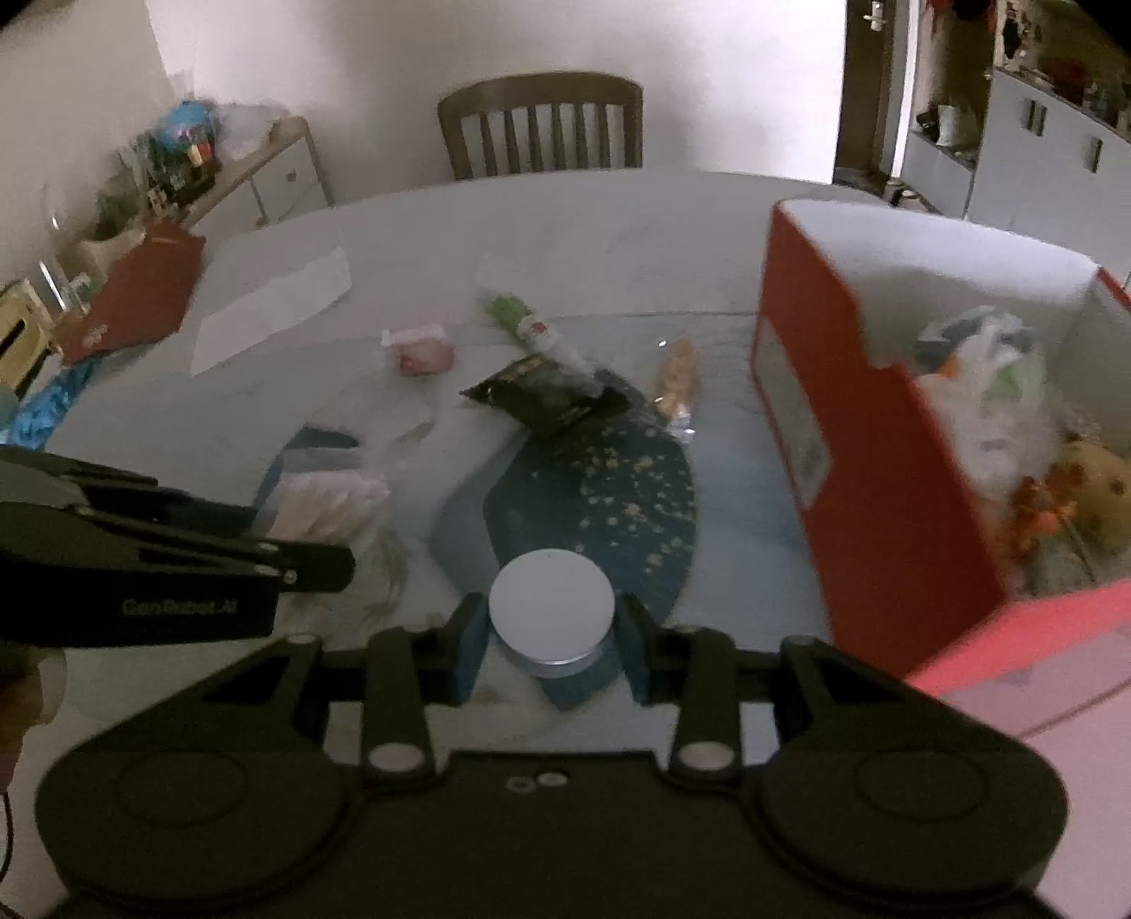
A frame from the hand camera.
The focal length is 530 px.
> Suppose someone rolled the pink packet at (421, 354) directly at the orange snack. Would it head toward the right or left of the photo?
Right.
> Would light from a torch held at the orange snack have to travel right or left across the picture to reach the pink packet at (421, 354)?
Left.
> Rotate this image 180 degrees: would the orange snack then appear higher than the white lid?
No.
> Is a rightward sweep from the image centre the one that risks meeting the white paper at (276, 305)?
No.
